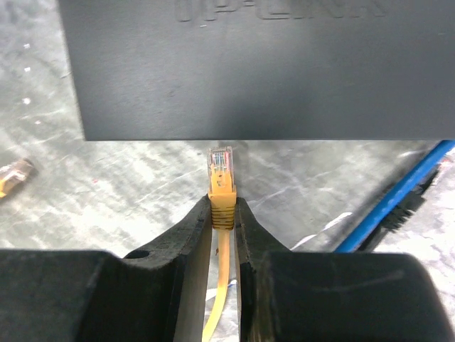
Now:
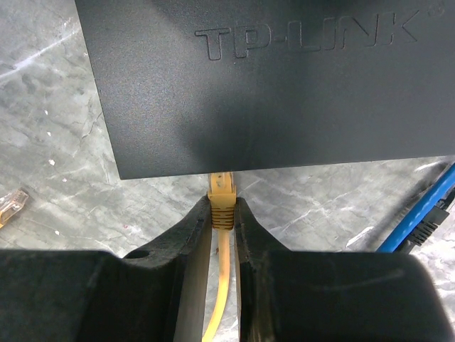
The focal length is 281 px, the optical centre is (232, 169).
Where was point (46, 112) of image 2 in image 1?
[26, 45]
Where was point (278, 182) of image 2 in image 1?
[257, 151]
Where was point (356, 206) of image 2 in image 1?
[335, 188]
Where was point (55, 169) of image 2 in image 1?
[28, 109]
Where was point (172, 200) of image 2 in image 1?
[146, 158]
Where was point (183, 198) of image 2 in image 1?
[158, 157]
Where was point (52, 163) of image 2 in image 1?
[27, 102]
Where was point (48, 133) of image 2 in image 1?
[26, 69]
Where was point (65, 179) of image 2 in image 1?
[38, 122]
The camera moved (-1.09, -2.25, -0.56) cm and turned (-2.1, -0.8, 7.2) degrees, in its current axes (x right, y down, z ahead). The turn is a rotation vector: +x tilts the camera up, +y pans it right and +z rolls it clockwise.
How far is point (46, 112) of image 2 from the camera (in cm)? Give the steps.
Same point in image 1: (26, 45)
Lens distortion: small
Corrected for the turn = (26, 45) rotated by (2.1, 0.8, -7.2) degrees = (14, 61)
Shift in y = 61 - 112 = -51 px
Pixels from centre = 61 - 169 = -108 px
Depth = (focal length * move down - pixels from centre * move ahead) / shift = (281 * (-2.25) - (-108) * (-0.56)) / (-51) = (-632.25 - 60.48) / (-51) = -692.73 / (-51) = 13.6 cm
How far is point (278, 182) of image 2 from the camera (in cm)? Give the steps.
Same point in image 1: (257, 151)
Lens distortion: small
Corrected for the turn = (257, 151) rotated by (2.1, 0.8, -7.2) degrees = (258, 137)
Shift in y = 137 - 182 = -45 px
Pixels from centre = 137 - 169 = -32 px
Depth = (focal length * move down - pixels from centre * move ahead) / shift = (281 * (-2.25) - (-32) * (-0.56)) / (-45) = (-632.25 - 17.92) / (-45) = -650.17 / (-45) = 14.4 cm
